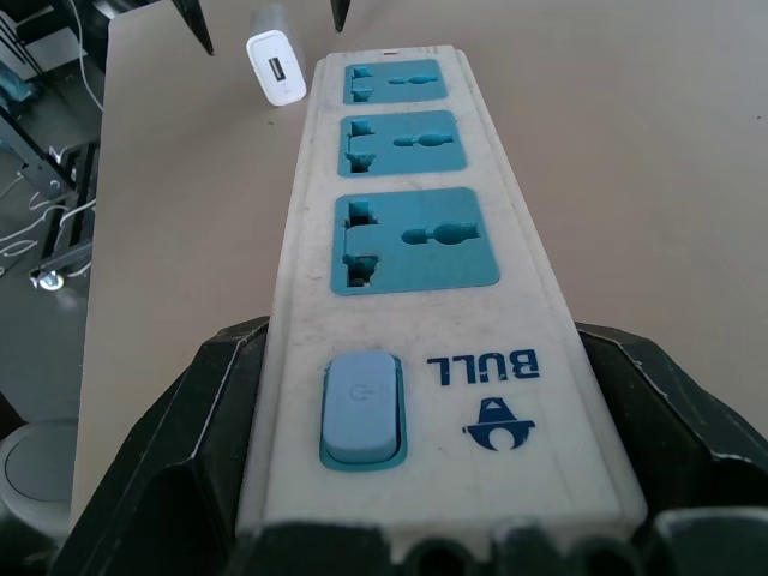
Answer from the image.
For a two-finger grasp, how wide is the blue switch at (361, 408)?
0.5 inches
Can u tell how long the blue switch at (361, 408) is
0.7 inches
